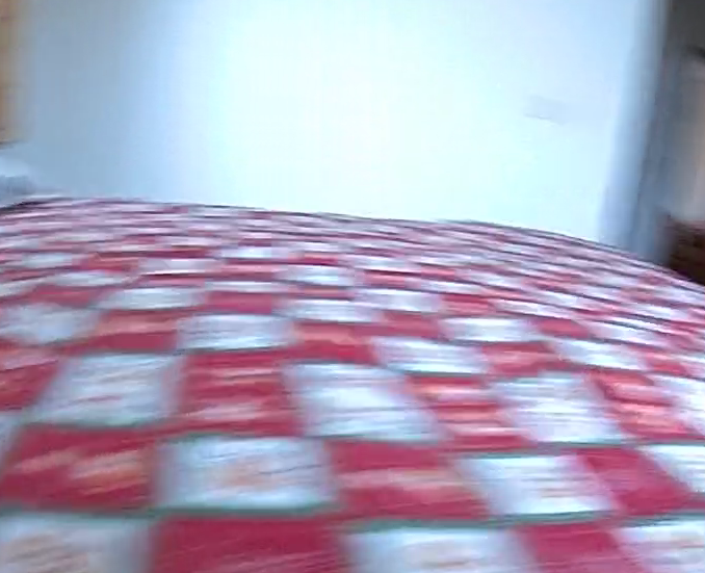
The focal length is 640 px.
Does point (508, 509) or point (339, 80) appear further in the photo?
point (339, 80)

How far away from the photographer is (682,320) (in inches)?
36.34

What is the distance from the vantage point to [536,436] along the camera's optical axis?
1.564 feet

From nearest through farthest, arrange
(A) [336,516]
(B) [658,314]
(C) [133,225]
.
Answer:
(A) [336,516], (B) [658,314], (C) [133,225]

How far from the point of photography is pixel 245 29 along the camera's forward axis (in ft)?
7.34

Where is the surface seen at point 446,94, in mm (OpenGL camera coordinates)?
(356, 773, -2432)

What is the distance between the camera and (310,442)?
402 millimetres

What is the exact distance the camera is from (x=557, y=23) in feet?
7.92

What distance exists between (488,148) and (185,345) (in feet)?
7.15

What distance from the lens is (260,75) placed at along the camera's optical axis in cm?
229.3

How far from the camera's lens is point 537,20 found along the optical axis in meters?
2.40

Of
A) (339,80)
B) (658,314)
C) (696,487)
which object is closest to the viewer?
(696,487)

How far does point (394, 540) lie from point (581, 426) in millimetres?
260

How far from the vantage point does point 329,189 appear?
245.6 centimetres

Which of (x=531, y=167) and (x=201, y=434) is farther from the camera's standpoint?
(x=531, y=167)

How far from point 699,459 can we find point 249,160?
83.72 inches

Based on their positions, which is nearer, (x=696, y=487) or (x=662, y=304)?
(x=696, y=487)

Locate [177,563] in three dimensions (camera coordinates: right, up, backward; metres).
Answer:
(-0.084, -0.124, -0.266)

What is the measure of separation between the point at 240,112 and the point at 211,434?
209.1 cm

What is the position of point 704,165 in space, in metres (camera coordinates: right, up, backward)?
(2.306, 0.908, -3.758)

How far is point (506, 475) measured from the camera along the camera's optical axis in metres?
0.40

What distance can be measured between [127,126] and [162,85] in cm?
19.8

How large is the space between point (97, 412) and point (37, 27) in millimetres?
2243
